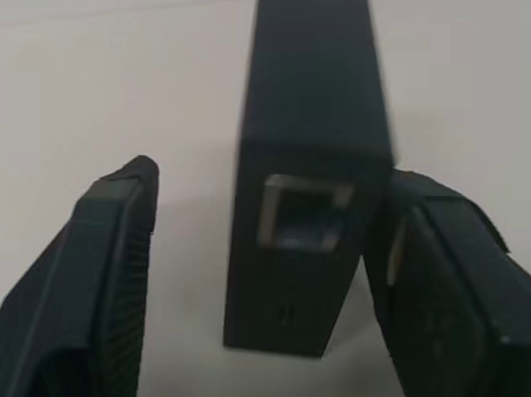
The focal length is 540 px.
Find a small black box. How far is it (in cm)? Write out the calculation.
Pixel: (311, 97)
Endpoints: (238, 156), (389, 172)
Span in the image = √((389 - 238)² + (172 - 156)²) = 152 px
Actual span ≈ 2.1 cm
Distance = focal length × actual span / span in the image = 540 × 2.1 / 152 = 7.5 cm
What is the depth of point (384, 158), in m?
0.07
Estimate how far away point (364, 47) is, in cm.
9.0
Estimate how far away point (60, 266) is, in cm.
6.5
